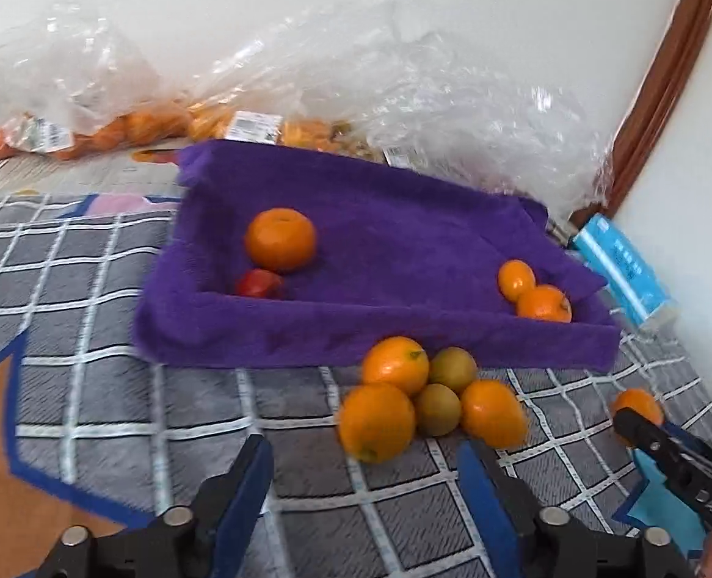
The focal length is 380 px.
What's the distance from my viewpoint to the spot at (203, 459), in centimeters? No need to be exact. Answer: About 13 centimeters
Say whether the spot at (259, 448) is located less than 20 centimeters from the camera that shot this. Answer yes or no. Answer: Yes
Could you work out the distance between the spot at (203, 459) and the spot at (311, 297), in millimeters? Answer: About 113 millimeters
